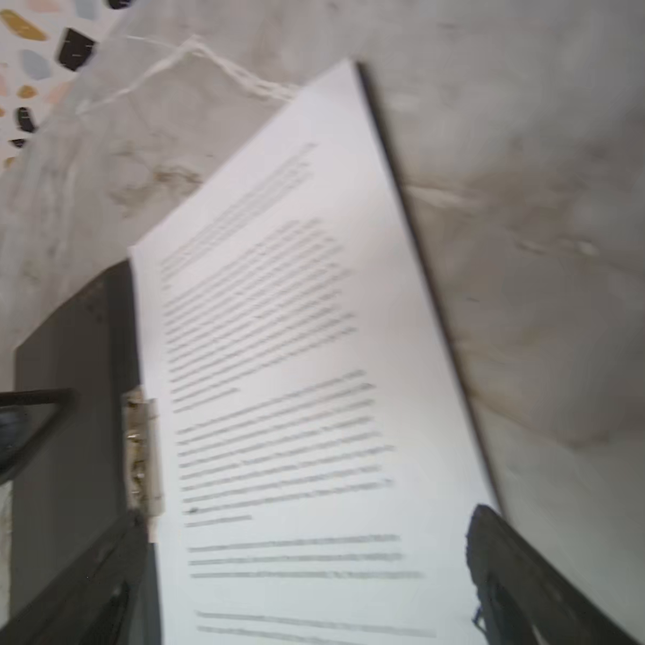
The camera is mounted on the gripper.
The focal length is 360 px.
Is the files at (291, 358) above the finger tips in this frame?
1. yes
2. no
1.
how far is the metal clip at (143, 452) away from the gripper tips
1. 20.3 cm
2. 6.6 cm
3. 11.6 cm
1.
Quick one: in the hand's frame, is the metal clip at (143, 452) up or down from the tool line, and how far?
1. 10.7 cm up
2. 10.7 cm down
2.
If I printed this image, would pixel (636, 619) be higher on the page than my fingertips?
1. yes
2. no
2.
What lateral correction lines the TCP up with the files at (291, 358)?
0.7 cm to the left
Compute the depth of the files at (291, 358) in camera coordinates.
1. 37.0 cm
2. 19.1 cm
2.
